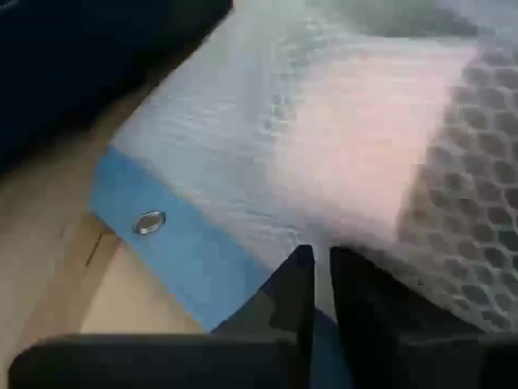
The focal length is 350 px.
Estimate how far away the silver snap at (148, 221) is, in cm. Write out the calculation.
True size ≈ 1.4 cm
Edge pixels: (134, 229), (165, 214)
Size in the image = √((165 - 134)² + (229 - 214)²) = 34 px
Distance from the camera = focal length × true size / size in the image = 350 × 1.4 / 34 = 14.4 cm
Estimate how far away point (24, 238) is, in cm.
15.4
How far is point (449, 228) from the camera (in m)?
0.094
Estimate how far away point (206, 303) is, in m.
0.120
